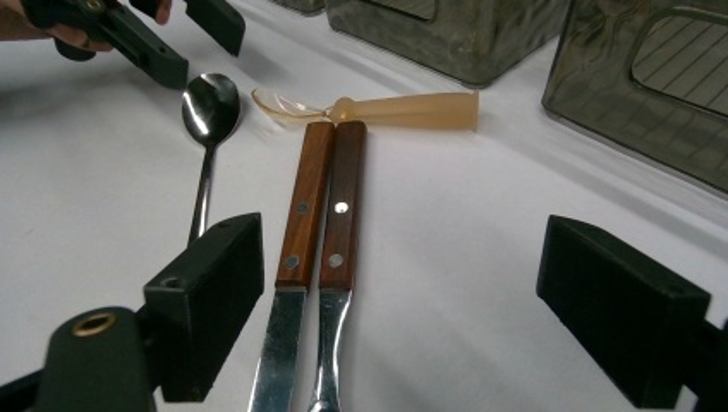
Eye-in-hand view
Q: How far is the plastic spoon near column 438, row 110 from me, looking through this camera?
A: 19.3 cm
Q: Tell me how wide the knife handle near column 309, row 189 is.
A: 1.5 cm
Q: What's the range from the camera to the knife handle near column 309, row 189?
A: 17.2 cm
